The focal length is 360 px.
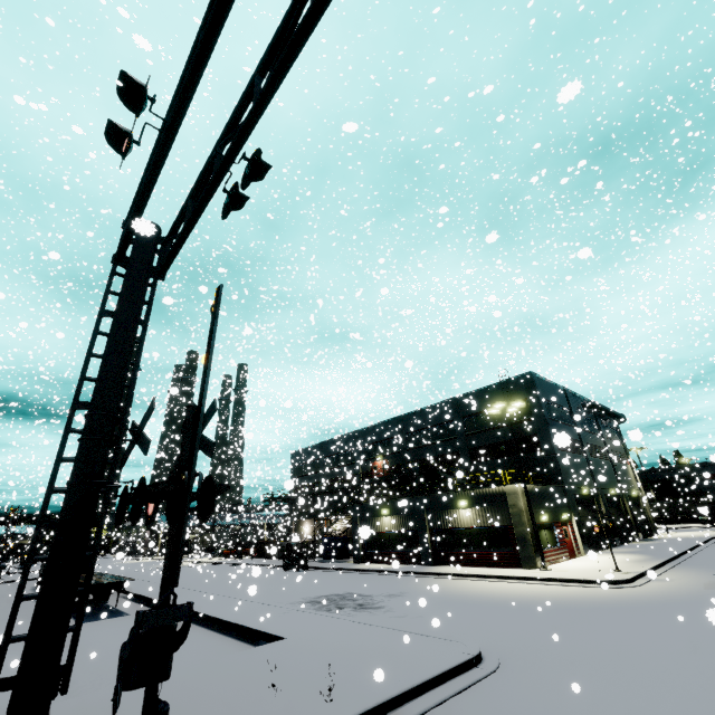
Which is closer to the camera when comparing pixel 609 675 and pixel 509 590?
pixel 609 675

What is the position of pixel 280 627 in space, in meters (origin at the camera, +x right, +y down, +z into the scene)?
(-2.61, 9.19, 12.18)

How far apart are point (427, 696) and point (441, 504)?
858 inches

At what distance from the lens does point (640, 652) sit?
8703 mm

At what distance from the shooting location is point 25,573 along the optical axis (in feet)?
16.7

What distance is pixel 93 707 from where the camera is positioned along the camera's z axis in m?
7.09

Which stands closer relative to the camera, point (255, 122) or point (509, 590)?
point (255, 122)

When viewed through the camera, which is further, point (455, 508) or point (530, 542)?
point (455, 508)

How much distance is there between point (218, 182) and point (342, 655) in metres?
11.0

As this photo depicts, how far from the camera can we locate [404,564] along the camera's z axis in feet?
94.7

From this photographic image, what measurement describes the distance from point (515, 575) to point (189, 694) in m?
17.8

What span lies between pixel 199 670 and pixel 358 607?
8801 millimetres

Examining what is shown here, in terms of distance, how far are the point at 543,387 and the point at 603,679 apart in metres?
29.9

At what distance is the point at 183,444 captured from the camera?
21.1ft

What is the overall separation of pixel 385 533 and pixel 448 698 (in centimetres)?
2572

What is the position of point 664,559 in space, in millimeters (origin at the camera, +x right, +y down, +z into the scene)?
(18765, 12339, 21875)

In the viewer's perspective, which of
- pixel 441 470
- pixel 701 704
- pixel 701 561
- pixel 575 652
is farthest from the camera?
pixel 441 470

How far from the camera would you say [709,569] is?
758 inches

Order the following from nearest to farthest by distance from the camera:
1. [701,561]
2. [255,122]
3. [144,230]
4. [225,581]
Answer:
[144,230]
[255,122]
[701,561]
[225,581]

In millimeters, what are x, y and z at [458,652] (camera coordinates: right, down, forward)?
(2459, 7187, 8695)

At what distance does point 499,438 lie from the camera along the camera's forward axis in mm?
33750

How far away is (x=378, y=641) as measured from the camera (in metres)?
9.95

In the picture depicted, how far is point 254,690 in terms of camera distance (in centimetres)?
734
